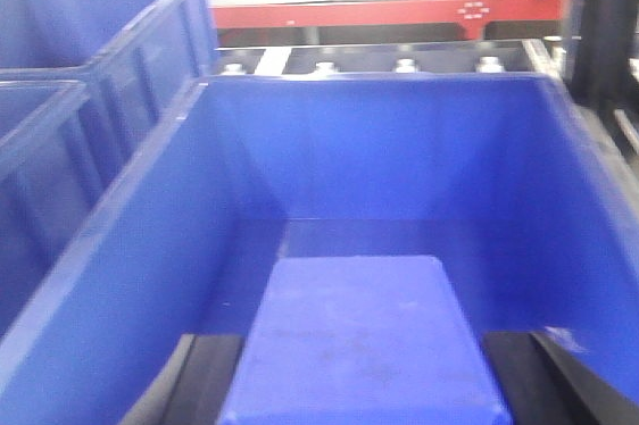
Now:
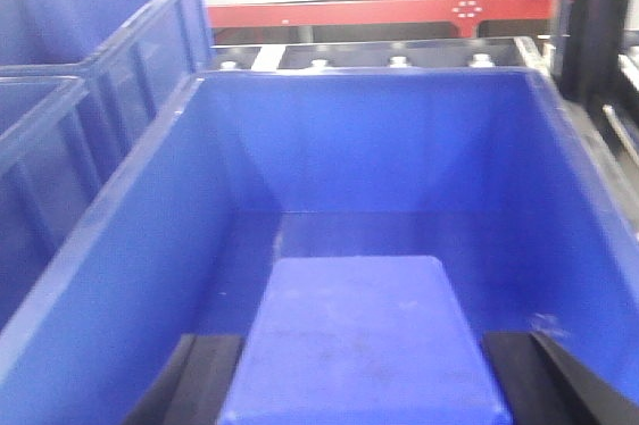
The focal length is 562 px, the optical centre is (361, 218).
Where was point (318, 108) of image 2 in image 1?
[324, 113]
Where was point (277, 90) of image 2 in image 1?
[283, 94]
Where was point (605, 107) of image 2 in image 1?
[617, 111]
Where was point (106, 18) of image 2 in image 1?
[110, 20]
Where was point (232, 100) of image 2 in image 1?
[236, 105]
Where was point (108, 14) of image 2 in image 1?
[112, 16]
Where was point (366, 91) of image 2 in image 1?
[373, 96]
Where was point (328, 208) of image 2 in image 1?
[333, 215]
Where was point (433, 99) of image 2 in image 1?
[442, 104]
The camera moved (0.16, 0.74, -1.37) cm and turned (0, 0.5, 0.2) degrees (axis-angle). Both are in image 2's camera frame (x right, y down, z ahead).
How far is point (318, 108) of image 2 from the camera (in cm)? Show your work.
Same point in image 1: (324, 113)
Lens distortion: small
Corrected for the turn = (324, 113) rotated by (0, -0.5, -0.2) degrees = (319, 113)
Disparity in y = 113 - 108 = 5 px, too small to triangulate
Depth by eye ≈ 59.2 cm
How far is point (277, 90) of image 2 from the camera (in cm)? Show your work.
Same point in image 1: (283, 94)
Lens distortion: small
Corrected for the turn = (283, 94) rotated by (0, -0.5, -0.2) degrees = (278, 94)
Disparity in y = 94 - 90 = 4 px, too small to triangulate
Depth by eye ≈ 58.2 cm
